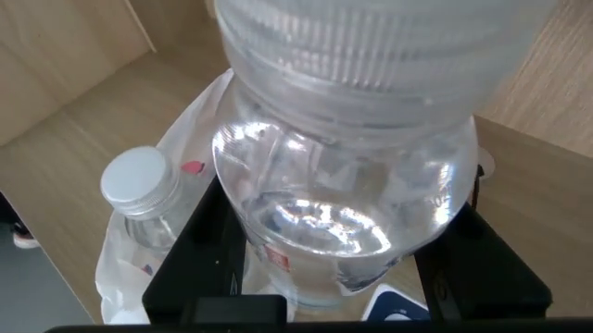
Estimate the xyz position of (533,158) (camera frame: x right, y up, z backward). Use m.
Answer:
(0.268, 0.009, -0.340)

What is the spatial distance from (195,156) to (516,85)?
0.367m

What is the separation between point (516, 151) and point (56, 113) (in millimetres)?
683

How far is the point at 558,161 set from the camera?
0.333 m

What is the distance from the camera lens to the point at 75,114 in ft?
1.631

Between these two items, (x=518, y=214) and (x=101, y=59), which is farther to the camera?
(x=101, y=59)

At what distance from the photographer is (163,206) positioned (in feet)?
0.545

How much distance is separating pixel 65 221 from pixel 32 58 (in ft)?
0.877

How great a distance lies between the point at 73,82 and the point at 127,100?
10.6 centimetres

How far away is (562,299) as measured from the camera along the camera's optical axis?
0.860ft

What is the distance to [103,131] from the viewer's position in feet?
1.514

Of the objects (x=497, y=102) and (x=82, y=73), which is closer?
(x=497, y=102)

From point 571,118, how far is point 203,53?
20.66 inches

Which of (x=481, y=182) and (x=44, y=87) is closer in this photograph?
(x=481, y=182)

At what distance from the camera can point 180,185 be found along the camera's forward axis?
0.173m

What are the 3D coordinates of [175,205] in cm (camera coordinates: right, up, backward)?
(-6.8, -2.2, -17.2)

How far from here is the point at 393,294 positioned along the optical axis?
0.745 ft

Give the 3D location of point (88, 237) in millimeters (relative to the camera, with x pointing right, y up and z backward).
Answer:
(-247, -84, -358)

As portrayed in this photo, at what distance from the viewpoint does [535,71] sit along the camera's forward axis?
307mm

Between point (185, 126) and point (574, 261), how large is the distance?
398 millimetres

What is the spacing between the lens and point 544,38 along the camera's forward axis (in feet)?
0.928

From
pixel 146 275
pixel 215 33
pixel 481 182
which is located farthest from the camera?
pixel 215 33

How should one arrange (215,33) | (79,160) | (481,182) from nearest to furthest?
(481,182)
(79,160)
(215,33)
